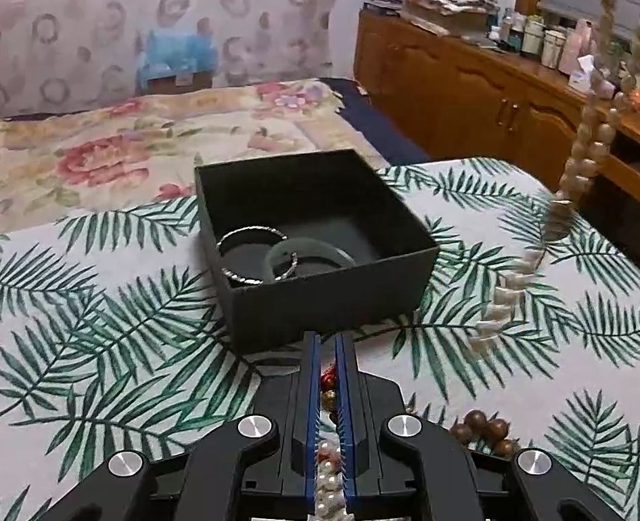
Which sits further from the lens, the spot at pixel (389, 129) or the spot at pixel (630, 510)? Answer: The spot at pixel (389, 129)
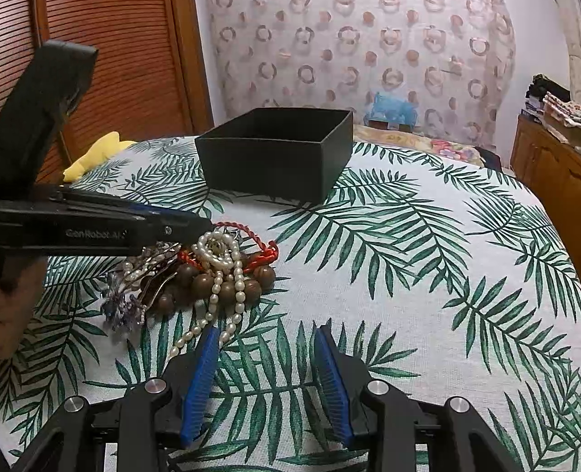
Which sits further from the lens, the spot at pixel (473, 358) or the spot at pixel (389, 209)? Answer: The spot at pixel (389, 209)
